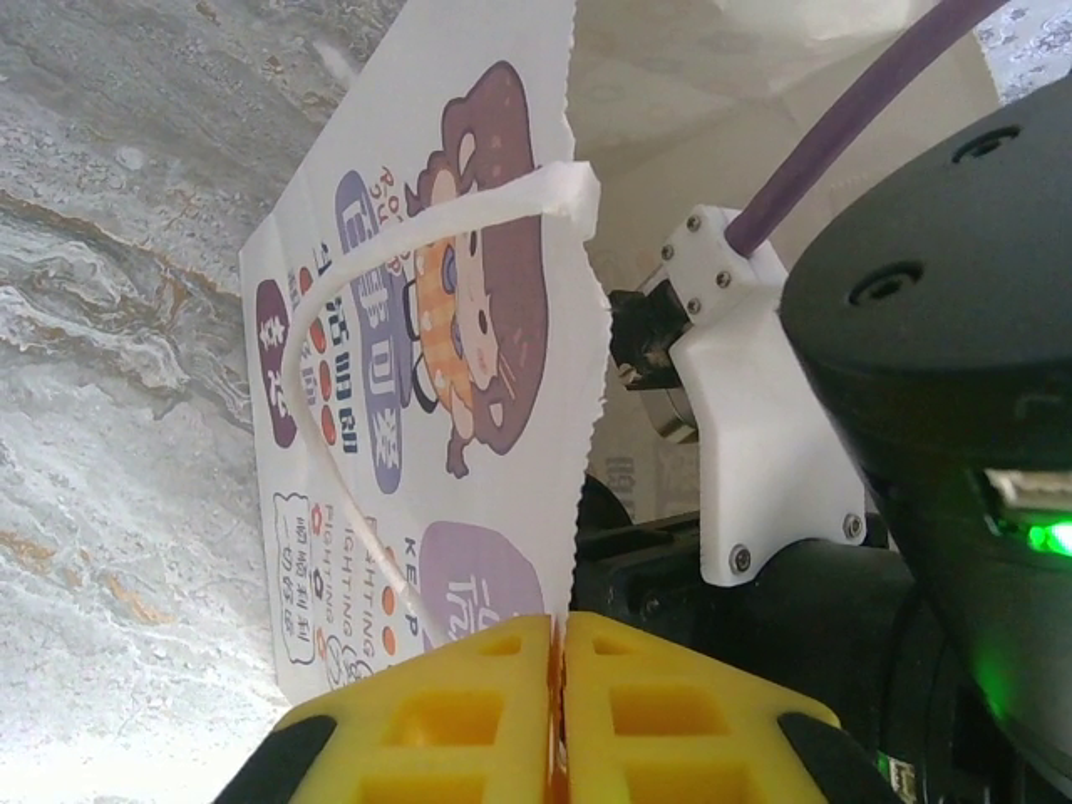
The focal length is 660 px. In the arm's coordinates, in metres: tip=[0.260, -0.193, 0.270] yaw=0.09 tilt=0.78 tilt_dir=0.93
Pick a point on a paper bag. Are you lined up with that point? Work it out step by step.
Paper bag: at (453, 369)
Spot straight below the gripper: (435, 602)
Error right in the image ≈ -0.001 m
Error up in the image ≈ 0.044 m
Image right, in the arm's axes = (cos(yaw), sin(yaw)) = (cos(0.09), sin(0.09)) = (0.996, 0.090)
Image up, in the arm's axes = (-sin(yaw), cos(yaw)) = (-0.090, 0.996)
Move = error right × image right + error up × image up = -0.001 × (0.996, 0.090) + 0.044 × (-0.090, 0.996) = (-0.005, 0.044) m
Goal = tip + move = (0.260, -0.193) + (-0.005, 0.044) = (0.255, -0.149) m
Length of the move = √((-0.005)² + 0.044²) = 0.044 m
Lined up (within 0.02 m)? 0.044 ≥ 0.02, so no
